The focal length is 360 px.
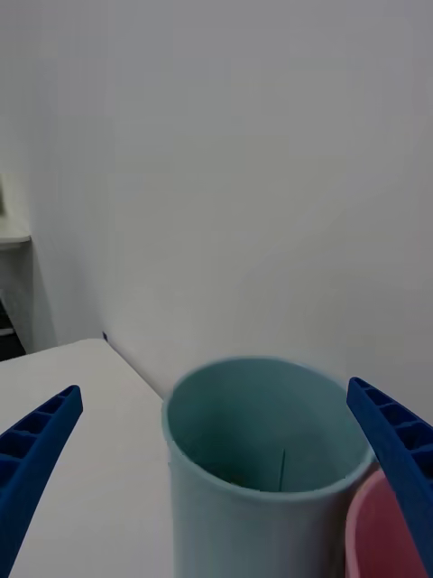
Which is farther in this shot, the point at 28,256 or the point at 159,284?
the point at 28,256

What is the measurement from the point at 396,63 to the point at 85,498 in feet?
1.810

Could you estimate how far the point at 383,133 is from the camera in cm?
25.8

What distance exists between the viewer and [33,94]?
39.70 inches

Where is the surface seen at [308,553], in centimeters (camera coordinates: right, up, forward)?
(6.3, -17.1, 23.0)

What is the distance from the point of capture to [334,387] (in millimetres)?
318

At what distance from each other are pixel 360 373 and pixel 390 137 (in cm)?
19.3

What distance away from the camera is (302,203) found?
0.329m

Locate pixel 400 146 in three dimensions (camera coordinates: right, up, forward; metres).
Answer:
(0.134, 0.104, 0.251)

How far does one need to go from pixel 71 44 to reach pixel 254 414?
0.794 meters

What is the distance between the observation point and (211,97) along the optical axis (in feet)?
1.324

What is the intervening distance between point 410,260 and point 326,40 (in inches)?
7.41

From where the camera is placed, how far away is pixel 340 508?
221mm

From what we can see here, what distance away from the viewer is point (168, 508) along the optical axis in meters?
0.438

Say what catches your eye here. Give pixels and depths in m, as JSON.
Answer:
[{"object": "light blue bin", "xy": [262, 433], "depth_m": 0.380}]

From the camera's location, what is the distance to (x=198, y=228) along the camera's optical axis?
0.471 m

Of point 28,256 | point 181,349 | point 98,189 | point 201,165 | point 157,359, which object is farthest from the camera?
point 28,256

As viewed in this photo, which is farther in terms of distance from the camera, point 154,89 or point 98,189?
point 98,189
